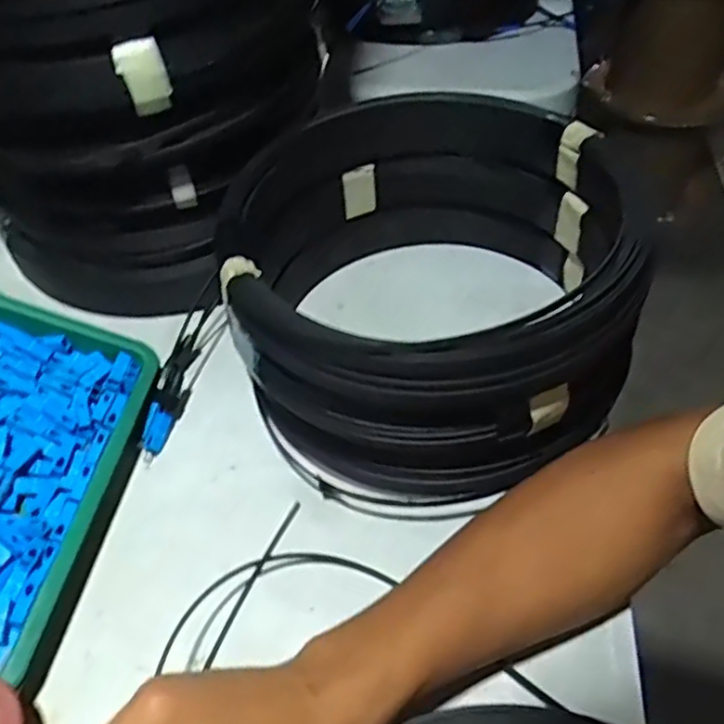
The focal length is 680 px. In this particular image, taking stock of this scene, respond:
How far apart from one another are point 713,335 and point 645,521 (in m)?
1.516

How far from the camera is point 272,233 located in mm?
532

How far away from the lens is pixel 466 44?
0.863 metres

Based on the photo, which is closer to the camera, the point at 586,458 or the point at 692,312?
the point at 586,458

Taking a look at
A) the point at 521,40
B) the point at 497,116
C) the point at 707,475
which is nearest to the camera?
the point at 707,475

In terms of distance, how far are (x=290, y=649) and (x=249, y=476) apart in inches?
4.46

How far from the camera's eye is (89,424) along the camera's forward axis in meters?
0.444

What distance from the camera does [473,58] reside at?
91.0 cm

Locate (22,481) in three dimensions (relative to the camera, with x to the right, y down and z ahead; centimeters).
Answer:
(-20.6, 7.2, 41.4)

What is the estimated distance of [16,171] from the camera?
1.512 feet

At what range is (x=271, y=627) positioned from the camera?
1.241ft

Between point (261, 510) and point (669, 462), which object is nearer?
point (669, 462)

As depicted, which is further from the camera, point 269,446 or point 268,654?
point 269,446

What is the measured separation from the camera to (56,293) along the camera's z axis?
0.561 meters

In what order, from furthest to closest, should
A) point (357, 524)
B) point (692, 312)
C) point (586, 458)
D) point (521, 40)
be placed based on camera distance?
point (692, 312)
point (521, 40)
point (357, 524)
point (586, 458)

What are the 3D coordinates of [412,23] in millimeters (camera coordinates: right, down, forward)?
(61, -406, 819)

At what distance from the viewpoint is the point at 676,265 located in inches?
57.50

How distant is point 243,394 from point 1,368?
0.159 m

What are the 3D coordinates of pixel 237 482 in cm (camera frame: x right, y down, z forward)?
(-8.0, 7.7, 43.9)

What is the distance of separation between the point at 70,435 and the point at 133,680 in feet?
0.524

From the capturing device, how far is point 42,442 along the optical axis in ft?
1.428

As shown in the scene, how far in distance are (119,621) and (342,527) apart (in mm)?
135

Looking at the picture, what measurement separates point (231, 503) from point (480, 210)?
0.300m
